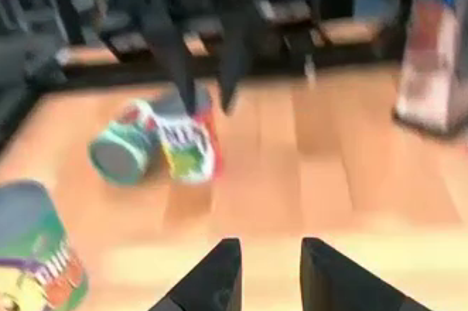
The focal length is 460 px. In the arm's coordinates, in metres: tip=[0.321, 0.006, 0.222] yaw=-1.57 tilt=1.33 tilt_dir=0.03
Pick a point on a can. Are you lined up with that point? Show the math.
Can: pixel (6, 228)
Spot straight below the gripper: below the picture
Offset right in the picture ≈ -0.163 m
Offset up in the picture ≈ 0.142 m
Picture right, in the arm's axes = (cos(yaw), sin(yaw)) = (cos(-1.57), sin(-1.57)) = (0.001, -1.000)
Picture up, in the arm's axes = (-sin(yaw), cos(yaw)) = (1.000, 0.001)
Move = offset right × picture right + offset up × picture up = -0.163 × (0.001, -1.000) + 0.142 × (1.000, 0.001) = (0.142, 0.163) m
Goal = tip + move = (0.321, 0.006) + (0.142, 0.163) = (0.463, 0.169) m
Distance to move = √(0.142² + 0.163²) = 0.216 m
Lined up (within 0.02 m)? 0.216 ≥ 0.02, so no
